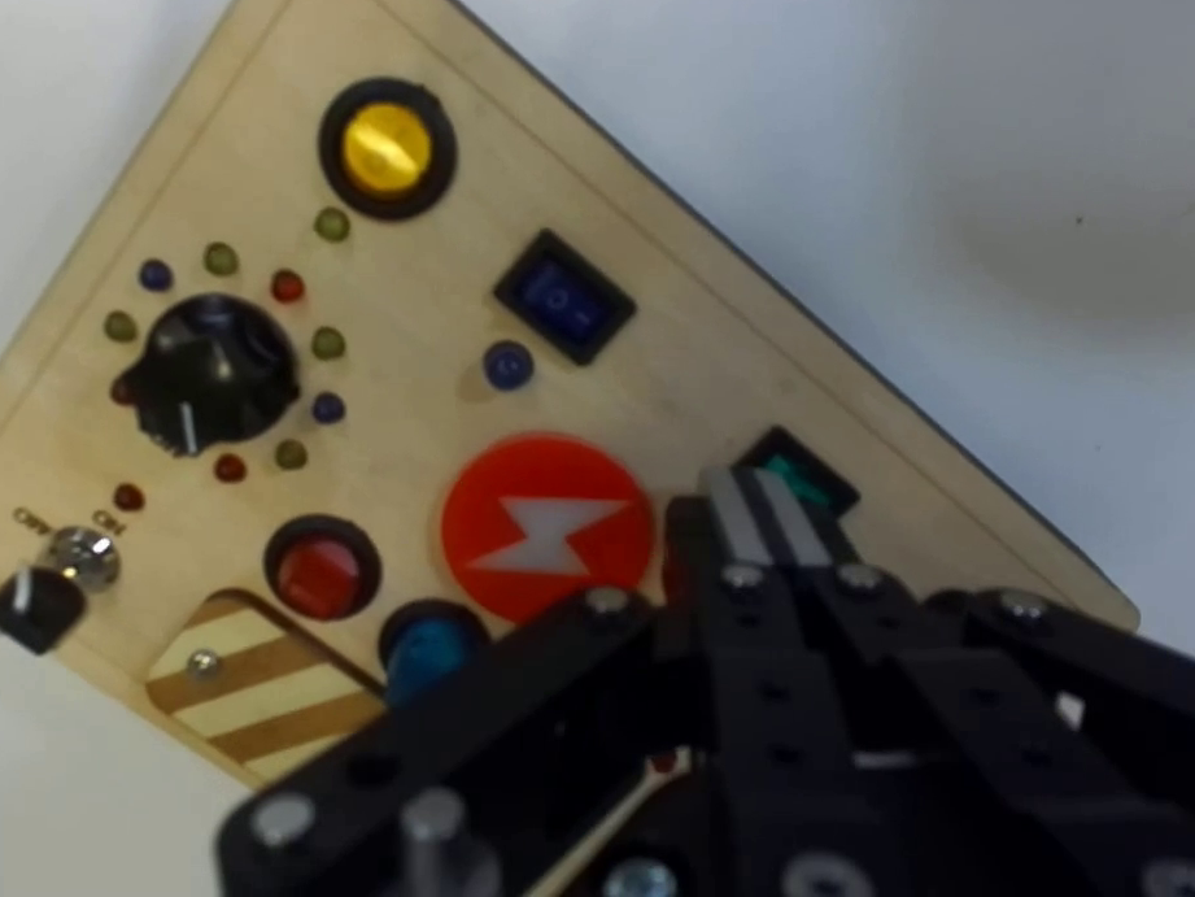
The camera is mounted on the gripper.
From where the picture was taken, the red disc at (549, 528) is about 17 cm away.
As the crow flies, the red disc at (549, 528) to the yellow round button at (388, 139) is 7 cm.
